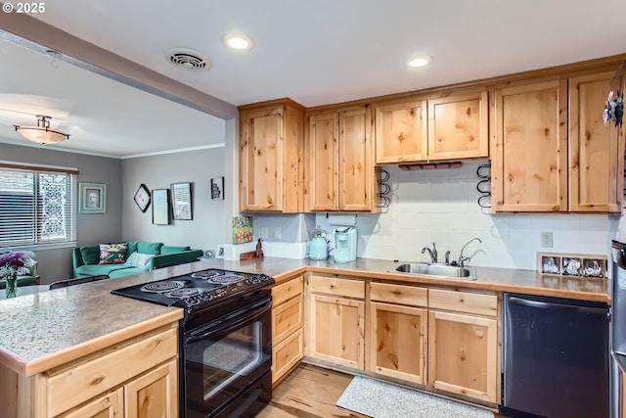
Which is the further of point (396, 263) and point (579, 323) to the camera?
point (396, 263)

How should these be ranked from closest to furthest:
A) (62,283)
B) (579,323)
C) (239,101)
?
(579,323) → (62,283) → (239,101)

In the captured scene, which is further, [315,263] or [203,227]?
[203,227]

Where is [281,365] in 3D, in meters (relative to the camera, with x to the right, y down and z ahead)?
(-0.24, 1.19, 2.43)

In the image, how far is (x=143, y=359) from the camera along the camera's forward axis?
1.39 m

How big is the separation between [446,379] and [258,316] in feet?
4.52

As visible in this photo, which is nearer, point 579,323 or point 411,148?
point 579,323

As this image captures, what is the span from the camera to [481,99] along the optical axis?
2365mm

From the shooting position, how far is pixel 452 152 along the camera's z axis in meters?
2.46

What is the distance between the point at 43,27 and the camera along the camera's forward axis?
1.59 m

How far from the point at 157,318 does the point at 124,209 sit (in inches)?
234

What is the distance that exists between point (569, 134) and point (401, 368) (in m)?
1.99

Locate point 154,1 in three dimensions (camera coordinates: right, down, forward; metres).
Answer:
(-0.73, -0.95, 1.46)

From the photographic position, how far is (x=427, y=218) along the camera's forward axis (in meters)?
2.82

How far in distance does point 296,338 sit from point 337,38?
2.21 metres

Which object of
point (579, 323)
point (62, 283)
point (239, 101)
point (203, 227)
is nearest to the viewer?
point (579, 323)

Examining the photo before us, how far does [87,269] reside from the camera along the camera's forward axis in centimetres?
534

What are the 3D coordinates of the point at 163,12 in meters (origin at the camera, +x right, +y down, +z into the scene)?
(-0.72, -0.95, 1.54)

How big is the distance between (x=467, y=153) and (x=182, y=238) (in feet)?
16.1

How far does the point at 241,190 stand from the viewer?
303cm

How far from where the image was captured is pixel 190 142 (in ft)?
16.9

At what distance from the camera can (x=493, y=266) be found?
2.57 meters

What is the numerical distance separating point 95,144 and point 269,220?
3872mm
